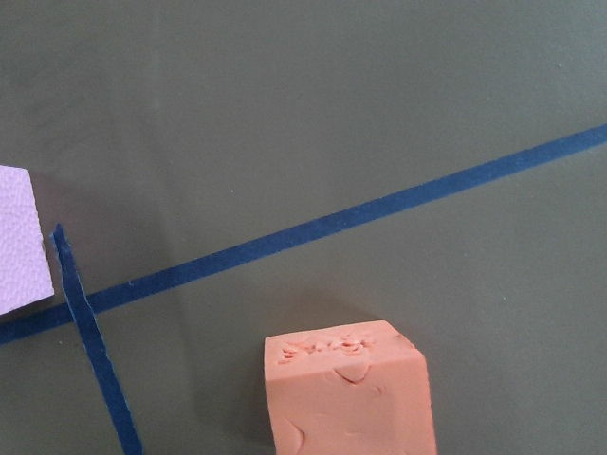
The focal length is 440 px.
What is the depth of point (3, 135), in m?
0.205
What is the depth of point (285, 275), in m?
0.219
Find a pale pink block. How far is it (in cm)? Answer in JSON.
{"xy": [348, 388], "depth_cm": 16.4}
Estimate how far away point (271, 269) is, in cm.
21.9
